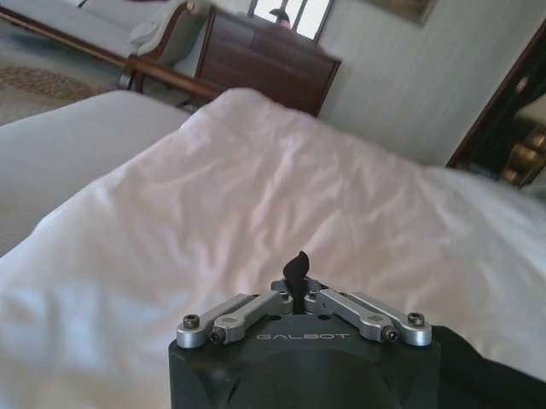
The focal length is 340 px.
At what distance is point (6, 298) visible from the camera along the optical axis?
0.294 m

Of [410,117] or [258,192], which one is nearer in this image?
[258,192]

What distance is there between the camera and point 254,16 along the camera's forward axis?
2.946 m

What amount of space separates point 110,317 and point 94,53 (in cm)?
288.0

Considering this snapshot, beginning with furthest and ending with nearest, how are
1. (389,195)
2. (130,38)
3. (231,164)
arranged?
(130,38), (389,195), (231,164)

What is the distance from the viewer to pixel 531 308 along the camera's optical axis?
2.469ft

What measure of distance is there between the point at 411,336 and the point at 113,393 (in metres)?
0.285

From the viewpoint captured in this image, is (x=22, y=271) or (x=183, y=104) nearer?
(x=22, y=271)

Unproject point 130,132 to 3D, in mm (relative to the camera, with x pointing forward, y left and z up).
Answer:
(1129, 488, 258)

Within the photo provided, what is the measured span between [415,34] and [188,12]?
78.32 inches

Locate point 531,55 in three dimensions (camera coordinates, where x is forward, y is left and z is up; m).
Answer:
(2.936, -2.247, 1.343)

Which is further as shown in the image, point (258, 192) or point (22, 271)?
point (258, 192)

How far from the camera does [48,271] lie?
0.330 m

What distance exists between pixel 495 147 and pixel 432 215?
2.868 meters

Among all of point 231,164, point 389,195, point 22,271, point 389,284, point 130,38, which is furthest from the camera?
point 130,38

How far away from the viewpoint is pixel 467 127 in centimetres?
334.9

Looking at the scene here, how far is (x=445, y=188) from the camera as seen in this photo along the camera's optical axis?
4.392 ft

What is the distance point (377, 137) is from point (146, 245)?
334.3cm

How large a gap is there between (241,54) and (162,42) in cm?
62.1

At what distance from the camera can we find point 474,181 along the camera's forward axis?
4.785 ft

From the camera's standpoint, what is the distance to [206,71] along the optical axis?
9.386ft

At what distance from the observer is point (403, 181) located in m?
1.233

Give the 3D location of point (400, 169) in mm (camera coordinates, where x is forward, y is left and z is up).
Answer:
(1378, -513, 163)
